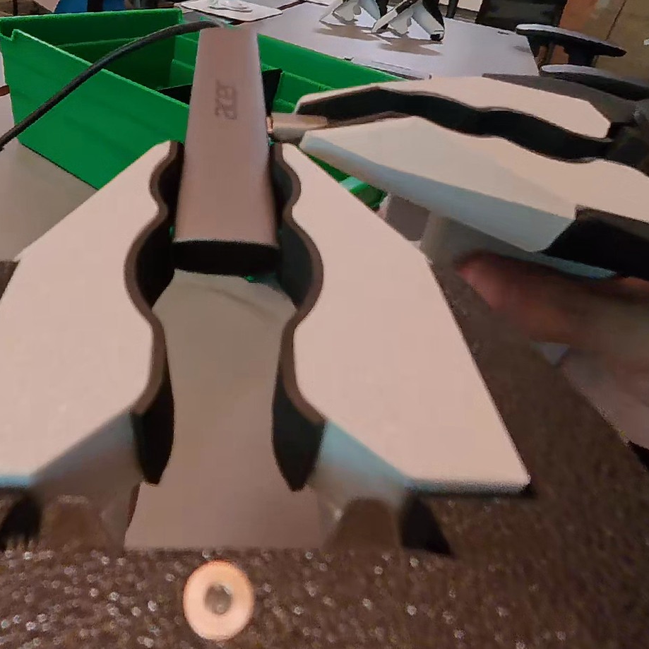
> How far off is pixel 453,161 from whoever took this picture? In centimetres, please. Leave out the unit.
14.0
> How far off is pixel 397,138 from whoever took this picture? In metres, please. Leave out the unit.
0.139
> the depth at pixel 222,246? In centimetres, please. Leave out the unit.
10.9
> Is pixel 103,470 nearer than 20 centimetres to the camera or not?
Yes
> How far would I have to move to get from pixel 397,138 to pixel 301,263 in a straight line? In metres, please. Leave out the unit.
0.056
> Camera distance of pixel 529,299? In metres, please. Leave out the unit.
0.170
